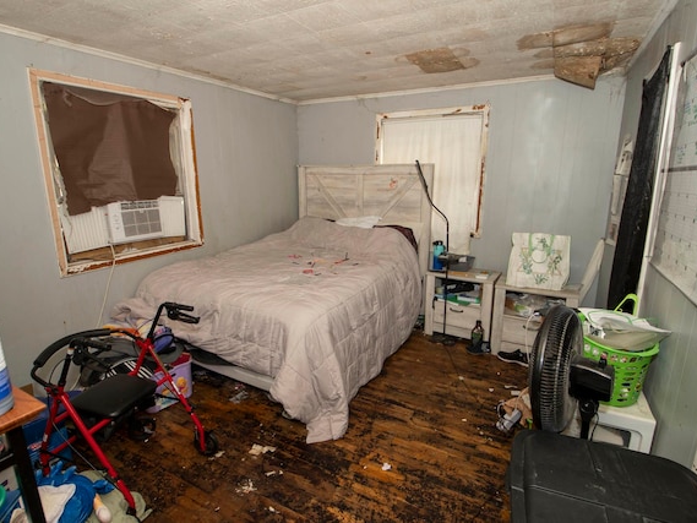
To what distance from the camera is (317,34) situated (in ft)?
7.40

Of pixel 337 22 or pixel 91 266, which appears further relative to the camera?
pixel 91 266

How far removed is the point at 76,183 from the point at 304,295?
1725 mm

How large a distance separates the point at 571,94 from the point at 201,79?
317cm

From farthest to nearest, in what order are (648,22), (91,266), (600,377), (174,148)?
(174,148) > (91,266) > (648,22) > (600,377)

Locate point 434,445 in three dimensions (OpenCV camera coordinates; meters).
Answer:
(0.48, 1.03, 2.05)

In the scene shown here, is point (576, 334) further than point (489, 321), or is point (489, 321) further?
point (489, 321)

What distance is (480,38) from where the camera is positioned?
228 cm

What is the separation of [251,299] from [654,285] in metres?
2.14

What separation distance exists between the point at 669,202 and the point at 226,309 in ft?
7.82

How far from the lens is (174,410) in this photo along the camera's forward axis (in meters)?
2.39

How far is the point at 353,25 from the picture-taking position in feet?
6.88

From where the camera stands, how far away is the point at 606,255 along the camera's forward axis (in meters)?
2.86

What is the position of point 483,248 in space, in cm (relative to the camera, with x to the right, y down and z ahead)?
(135, -13, 366)

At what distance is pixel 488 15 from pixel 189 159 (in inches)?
98.8

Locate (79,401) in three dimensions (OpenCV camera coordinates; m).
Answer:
(-1.17, 0.61, 1.65)

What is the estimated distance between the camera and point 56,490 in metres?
1.46

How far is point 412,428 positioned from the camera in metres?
2.20

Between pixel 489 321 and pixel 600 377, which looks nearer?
pixel 600 377

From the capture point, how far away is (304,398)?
2061mm

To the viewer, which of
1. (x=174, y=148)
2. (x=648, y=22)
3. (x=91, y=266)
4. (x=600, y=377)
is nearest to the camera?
(x=600, y=377)

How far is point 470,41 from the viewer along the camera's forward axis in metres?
2.32

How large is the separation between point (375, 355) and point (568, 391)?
1.60 meters
